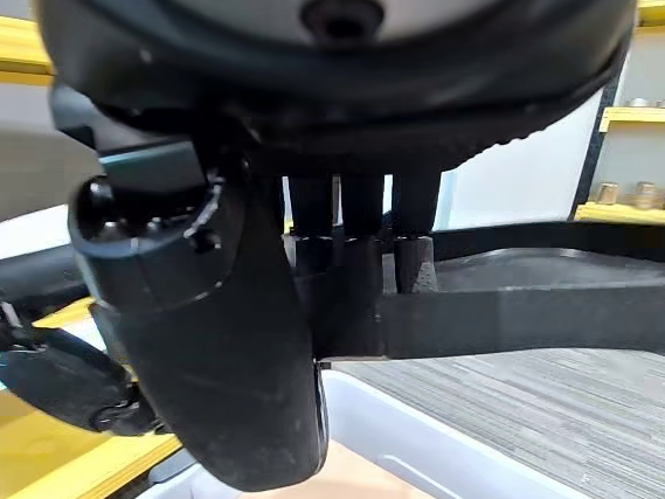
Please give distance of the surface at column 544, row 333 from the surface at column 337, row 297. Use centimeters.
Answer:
5.5
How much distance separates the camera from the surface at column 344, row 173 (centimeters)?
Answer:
8.1
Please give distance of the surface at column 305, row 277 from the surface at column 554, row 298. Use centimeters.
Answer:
6.6
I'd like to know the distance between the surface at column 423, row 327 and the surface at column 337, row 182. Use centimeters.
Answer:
5.2
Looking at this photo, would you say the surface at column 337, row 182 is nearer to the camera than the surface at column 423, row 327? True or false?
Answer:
False.
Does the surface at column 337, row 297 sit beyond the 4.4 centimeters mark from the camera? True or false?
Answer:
True.
